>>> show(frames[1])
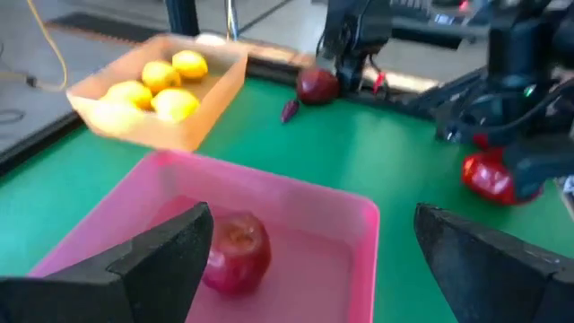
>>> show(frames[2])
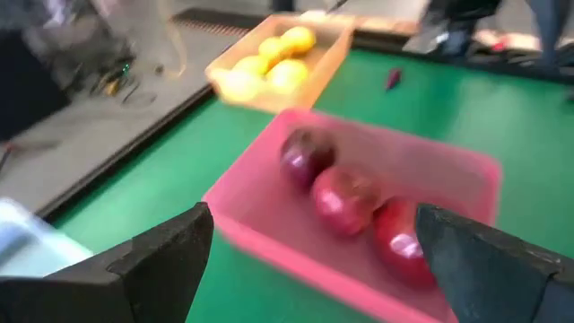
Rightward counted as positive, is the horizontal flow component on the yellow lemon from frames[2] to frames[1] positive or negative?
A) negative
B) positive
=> A
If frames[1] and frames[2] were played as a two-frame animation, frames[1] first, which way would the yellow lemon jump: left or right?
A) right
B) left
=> A
